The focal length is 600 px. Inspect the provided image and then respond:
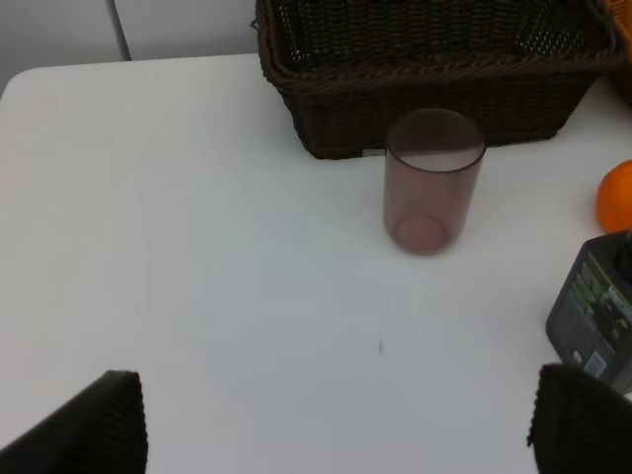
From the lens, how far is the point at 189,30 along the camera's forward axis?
0.69 metres

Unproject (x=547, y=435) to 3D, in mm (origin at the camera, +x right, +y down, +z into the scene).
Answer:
(42, 36, 109)

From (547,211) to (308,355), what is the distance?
9.46 inches

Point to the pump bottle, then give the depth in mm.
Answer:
(596, 322), 364 mm

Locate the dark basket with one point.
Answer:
[434,70]

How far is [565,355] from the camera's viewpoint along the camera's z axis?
1.340ft

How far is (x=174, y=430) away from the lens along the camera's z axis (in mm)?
392

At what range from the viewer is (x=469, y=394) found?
40.3cm

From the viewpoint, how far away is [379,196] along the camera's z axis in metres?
0.53

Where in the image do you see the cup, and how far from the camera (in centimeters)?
(433, 183), 40.8 centimeters

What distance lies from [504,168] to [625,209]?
0.368ft

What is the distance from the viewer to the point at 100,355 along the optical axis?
431 mm

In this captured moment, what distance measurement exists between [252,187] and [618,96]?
0.38 m

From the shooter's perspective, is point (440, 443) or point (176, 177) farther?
point (176, 177)

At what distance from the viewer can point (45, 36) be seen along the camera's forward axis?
0.68 m

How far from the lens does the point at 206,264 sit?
482 millimetres

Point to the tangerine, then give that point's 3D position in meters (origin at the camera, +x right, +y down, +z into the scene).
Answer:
[616,195], at (0.234, -0.031, 0.472)

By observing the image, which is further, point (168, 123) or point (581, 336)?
point (168, 123)

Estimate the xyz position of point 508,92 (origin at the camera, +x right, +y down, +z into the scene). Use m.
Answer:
(0.159, -0.118, 0.499)

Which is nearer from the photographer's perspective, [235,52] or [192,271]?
[192,271]

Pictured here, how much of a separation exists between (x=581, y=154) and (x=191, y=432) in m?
0.41
